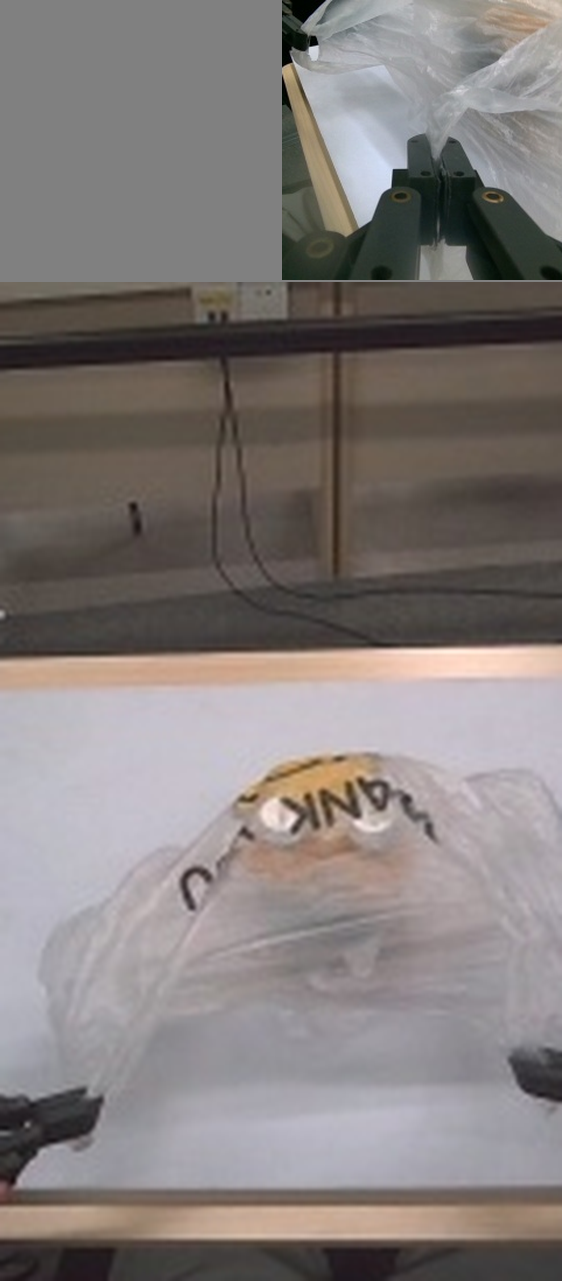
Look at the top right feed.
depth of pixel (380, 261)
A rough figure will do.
5 cm
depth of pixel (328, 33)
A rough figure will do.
29 cm
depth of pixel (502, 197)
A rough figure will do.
7 cm
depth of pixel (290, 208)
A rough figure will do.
36 cm
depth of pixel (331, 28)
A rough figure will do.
29 cm
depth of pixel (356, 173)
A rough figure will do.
26 cm
